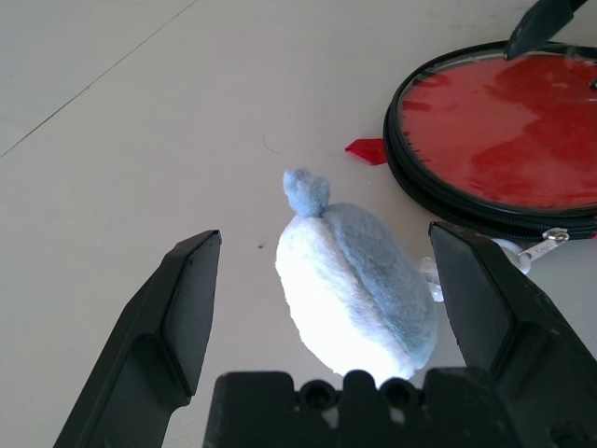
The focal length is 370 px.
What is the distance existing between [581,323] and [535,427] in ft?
0.507

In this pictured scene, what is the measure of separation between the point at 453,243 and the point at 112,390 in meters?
0.092

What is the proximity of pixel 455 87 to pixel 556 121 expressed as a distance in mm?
78

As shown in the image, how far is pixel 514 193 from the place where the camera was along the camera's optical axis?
233 millimetres

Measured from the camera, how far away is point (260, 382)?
6.4 cm

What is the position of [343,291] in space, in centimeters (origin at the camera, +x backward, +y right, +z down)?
(-15.0, 1.8, 2.6)

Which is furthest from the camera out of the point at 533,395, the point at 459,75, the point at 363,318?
the point at 459,75

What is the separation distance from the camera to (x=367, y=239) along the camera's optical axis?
16.3 cm

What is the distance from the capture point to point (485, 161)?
252mm

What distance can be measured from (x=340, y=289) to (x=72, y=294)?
18.4 cm

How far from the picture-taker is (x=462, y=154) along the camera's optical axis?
258 millimetres

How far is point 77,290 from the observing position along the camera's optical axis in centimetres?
23.5

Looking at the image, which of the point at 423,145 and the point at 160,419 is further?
the point at 423,145

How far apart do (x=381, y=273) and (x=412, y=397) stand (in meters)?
0.096

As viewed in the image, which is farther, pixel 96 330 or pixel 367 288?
pixel 96 330

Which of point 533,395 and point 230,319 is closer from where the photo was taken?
point 533,395

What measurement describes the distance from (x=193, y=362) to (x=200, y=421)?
11.1cm

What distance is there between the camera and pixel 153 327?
0.253 ft

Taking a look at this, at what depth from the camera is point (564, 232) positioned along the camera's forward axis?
8.16 inches

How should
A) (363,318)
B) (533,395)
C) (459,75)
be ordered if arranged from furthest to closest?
(459,75) > (363,318) > (533,395)

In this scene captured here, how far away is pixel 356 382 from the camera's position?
0.209 feet

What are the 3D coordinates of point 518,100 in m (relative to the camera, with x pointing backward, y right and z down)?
(-0.282, 0.168, -0.097)

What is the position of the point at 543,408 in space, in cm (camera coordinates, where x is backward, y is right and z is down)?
(-7.3, 4.9, 3.6)
